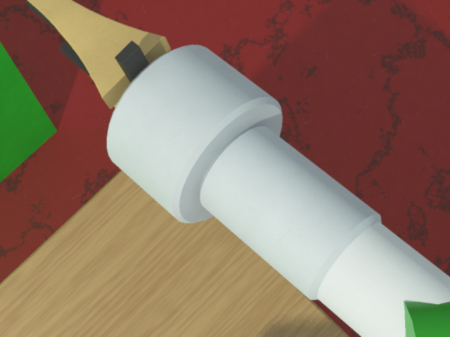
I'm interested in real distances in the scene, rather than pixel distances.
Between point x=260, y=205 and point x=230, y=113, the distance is 0.044 meters.
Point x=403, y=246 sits 0.346 meters from the camera.
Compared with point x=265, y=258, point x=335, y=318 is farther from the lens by 0.950 meters.
